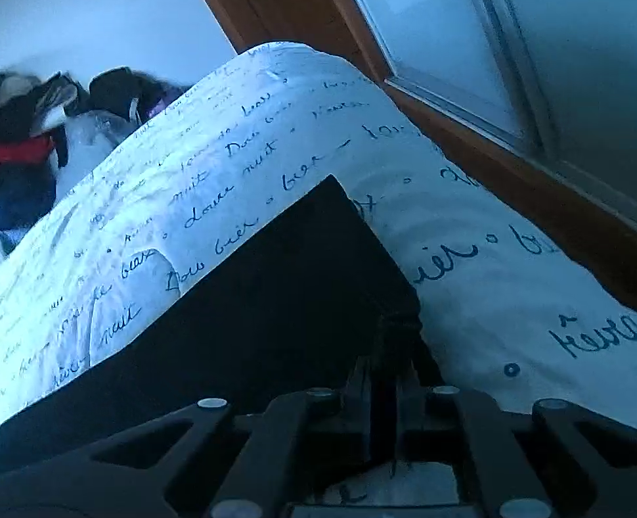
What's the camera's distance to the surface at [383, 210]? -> about 24.0 cm
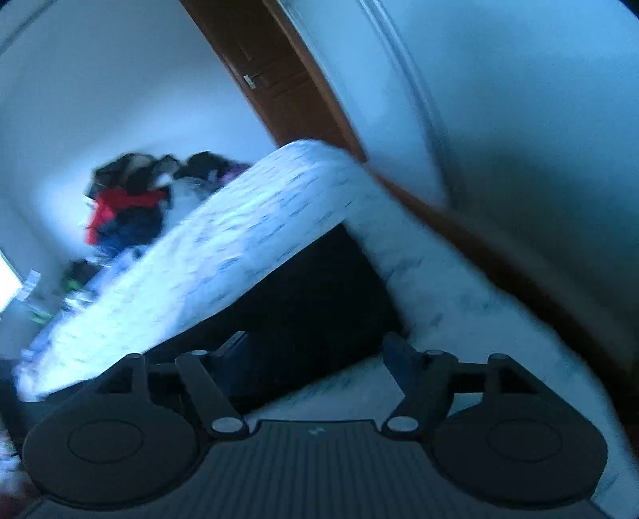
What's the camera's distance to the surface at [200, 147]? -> about 223.8 cm
